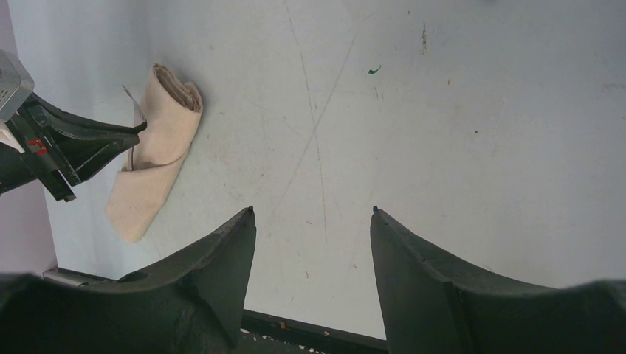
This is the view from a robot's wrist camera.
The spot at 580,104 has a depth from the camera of 0.208 m.
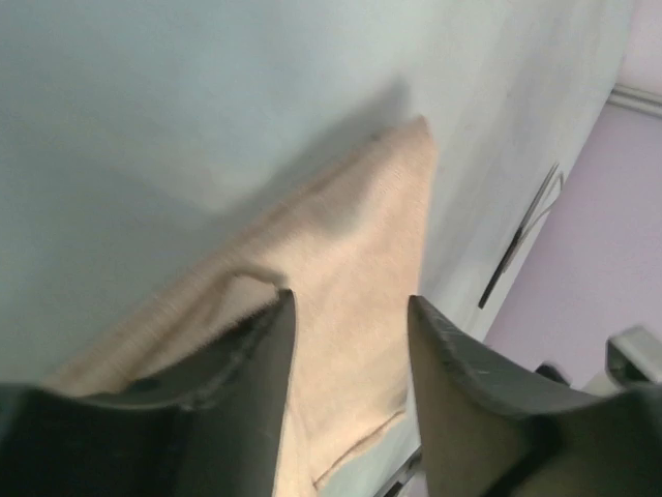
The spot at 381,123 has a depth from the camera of 0.164 m.
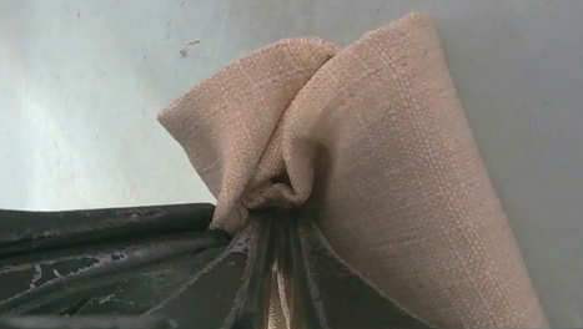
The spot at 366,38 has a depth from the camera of 0.114 m.
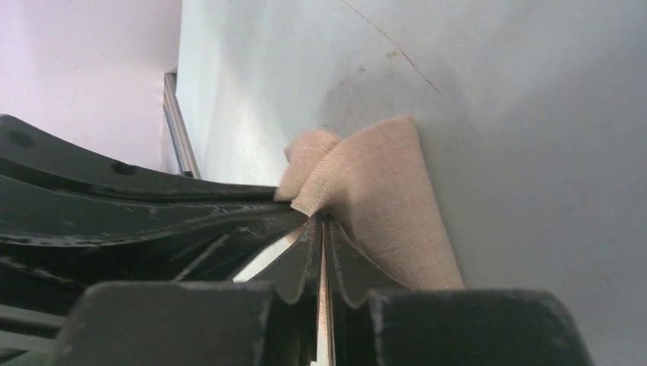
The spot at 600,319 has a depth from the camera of 0.083 m.
